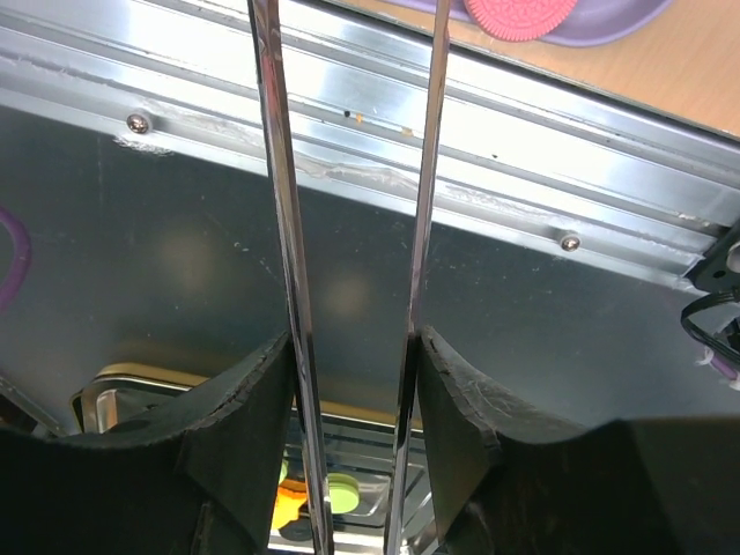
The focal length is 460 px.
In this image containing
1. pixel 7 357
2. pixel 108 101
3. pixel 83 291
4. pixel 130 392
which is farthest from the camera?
pixel 7 357

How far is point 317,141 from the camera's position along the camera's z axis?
0.762 ft

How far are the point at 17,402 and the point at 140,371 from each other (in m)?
0.167

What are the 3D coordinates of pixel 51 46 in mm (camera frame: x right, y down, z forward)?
(-147, -107, 207)

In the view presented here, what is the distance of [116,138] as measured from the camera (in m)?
0.236

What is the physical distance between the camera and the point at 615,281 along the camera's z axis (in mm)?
284

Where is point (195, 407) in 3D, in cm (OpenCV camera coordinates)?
(-3.3, 2.4, 8.6)

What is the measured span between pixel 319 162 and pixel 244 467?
188 millimetres

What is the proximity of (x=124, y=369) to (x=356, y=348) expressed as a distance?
190 mm

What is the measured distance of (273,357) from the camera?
113mm

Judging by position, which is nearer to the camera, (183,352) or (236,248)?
(236,248)

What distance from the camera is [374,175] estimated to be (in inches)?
9.57

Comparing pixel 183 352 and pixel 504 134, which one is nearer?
pixel 504 134

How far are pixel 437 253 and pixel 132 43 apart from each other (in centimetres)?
18.8

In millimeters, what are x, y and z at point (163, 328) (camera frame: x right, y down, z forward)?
(-158, 36, 343)

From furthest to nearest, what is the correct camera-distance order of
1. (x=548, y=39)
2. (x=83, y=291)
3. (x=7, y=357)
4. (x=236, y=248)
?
(x=7, y=357) > (x=83, y=291) > (x=236, y=248) > (x=548, y=39)

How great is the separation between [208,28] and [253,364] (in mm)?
164

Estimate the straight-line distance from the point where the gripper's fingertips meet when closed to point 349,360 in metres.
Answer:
0.208

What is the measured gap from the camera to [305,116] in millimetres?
223

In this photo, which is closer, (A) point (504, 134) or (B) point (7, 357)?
(A) point (504, 134)

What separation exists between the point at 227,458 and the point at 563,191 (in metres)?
0.227

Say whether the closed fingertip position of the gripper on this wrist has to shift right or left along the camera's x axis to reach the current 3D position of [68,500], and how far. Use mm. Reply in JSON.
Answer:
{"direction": "left", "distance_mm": 21}

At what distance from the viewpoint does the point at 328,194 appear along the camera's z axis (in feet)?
0.831

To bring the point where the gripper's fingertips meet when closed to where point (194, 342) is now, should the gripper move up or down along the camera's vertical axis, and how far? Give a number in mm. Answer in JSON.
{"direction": "down", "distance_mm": 29}

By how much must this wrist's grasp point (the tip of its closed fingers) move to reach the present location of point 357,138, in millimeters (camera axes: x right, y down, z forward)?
(-2, -91, 80)

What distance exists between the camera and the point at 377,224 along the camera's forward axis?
265 mm

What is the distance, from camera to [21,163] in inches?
9.85
